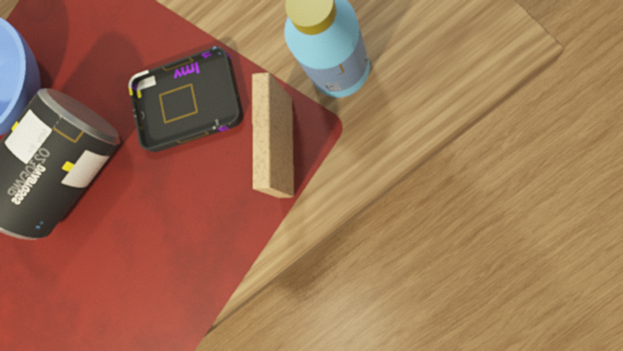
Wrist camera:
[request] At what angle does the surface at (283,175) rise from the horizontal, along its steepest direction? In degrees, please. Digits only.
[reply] 90
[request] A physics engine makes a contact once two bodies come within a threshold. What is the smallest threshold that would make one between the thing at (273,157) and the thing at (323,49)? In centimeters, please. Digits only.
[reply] 2.2
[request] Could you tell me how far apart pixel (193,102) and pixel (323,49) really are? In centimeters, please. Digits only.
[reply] 15.9
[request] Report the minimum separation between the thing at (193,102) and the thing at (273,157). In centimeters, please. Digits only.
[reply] 3.1
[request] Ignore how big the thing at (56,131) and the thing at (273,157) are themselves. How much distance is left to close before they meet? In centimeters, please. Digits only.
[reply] 13.5
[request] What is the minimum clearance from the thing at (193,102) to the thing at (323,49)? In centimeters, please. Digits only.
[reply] 6.5
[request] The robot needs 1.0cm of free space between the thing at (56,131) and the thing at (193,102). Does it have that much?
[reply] Yes.
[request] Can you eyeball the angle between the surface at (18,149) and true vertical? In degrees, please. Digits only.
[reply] 85
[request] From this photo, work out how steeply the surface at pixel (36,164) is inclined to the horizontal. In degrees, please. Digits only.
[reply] 32
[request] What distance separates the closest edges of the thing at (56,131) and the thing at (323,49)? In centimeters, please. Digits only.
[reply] 17.1
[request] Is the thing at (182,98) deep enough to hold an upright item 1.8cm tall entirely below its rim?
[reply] No.
